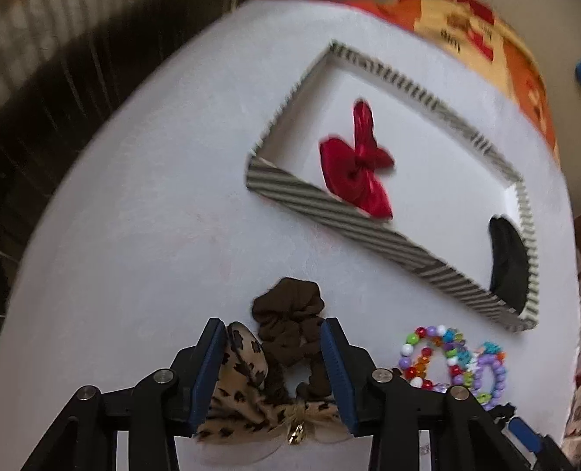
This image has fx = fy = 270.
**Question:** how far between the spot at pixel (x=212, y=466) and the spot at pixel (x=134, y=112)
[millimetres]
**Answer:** 280 millimetres.

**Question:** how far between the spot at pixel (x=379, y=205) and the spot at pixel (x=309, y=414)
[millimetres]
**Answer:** 156 millimetres.

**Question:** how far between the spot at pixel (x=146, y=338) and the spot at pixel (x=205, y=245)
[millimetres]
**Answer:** 71 millimetres.

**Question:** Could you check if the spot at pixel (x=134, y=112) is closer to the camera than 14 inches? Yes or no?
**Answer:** Yes.

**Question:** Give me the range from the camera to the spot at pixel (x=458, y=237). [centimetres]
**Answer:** 23.6 centimetres.

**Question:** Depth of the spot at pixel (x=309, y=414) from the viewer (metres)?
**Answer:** 0.128 metres.

